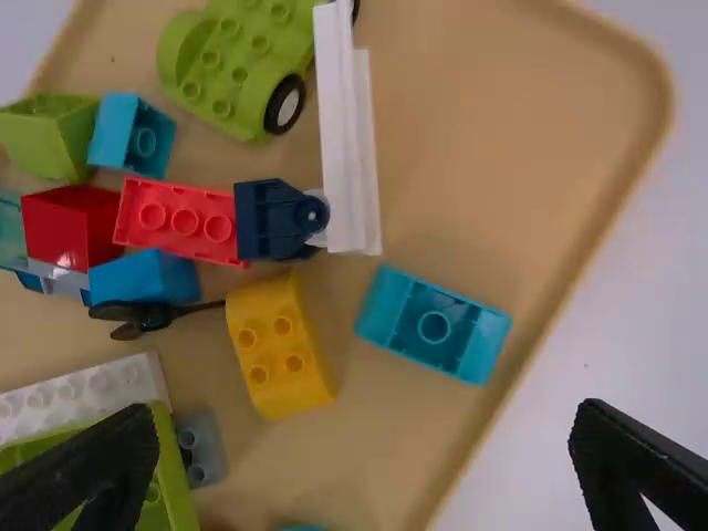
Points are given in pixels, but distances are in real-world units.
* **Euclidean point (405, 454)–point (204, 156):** 17.1 cm.
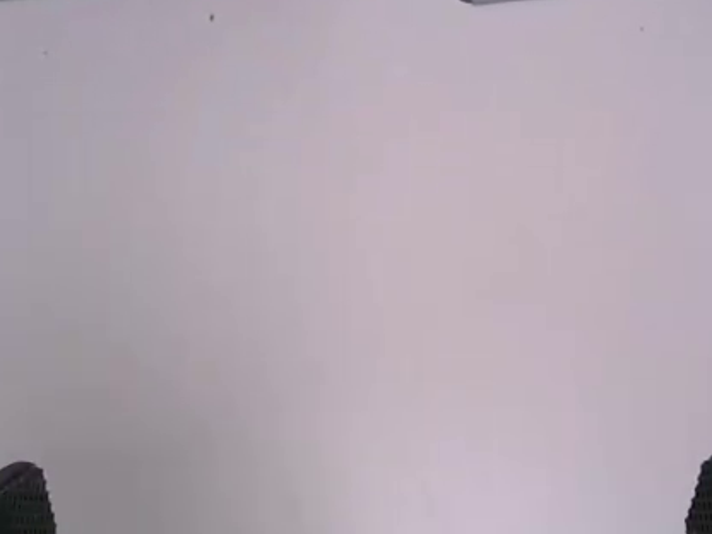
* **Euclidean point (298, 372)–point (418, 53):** 16.7 cm.
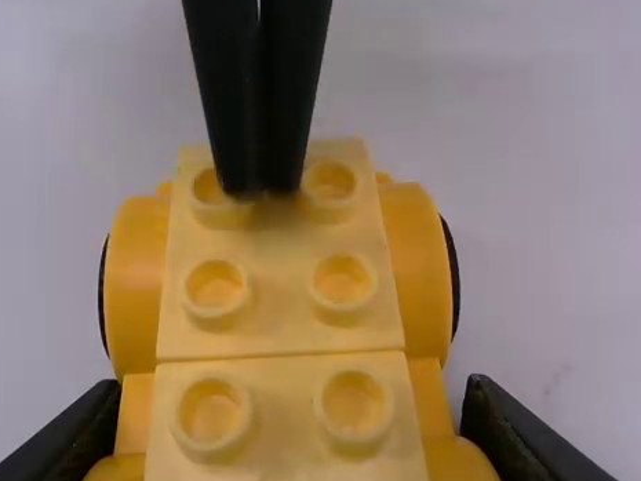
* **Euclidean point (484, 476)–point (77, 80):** 15.0 cm.
